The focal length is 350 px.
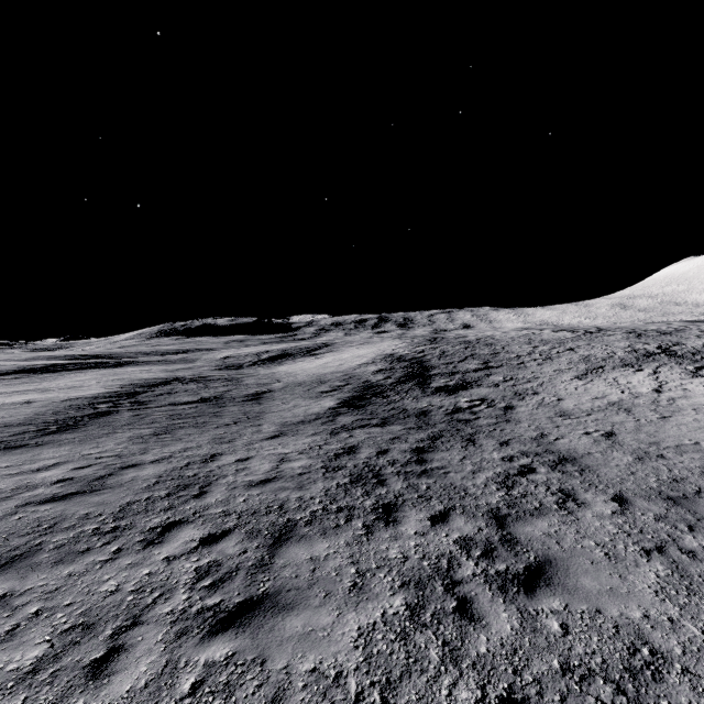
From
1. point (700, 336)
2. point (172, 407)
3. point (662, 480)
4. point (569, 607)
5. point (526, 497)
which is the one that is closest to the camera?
point (569, 607)

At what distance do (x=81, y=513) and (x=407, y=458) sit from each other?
7.73 m

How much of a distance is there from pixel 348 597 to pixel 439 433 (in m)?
8.87

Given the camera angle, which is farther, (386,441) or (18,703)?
(386,441)

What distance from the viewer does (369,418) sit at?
1518 centimetres

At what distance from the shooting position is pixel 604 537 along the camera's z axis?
6141mm

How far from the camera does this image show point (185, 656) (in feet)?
12.4

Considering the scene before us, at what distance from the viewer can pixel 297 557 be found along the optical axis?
5.54 meters

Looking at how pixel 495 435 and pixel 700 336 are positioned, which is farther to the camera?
pixel 700 336

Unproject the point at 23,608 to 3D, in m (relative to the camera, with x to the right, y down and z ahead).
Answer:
(-4.19, 3.28, 4.50)

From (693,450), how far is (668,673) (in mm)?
9644

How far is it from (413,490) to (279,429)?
22.6 ft

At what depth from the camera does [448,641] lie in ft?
13.1

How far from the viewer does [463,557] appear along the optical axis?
5.57m

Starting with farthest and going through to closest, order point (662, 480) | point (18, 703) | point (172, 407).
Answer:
point (172, 407)
point (662, 480)
point (18, 703)

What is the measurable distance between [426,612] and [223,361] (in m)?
40.4

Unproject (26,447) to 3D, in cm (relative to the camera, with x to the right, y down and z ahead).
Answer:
(-1037, 304, 1123)

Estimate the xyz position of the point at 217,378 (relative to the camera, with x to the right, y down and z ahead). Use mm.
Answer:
(-10133, 2027, 26469)

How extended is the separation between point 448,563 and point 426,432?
783cm

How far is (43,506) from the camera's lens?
23.6 feet

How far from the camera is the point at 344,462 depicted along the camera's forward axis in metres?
9.89

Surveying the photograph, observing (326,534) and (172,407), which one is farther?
(172,407)

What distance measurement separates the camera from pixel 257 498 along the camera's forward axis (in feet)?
24.8
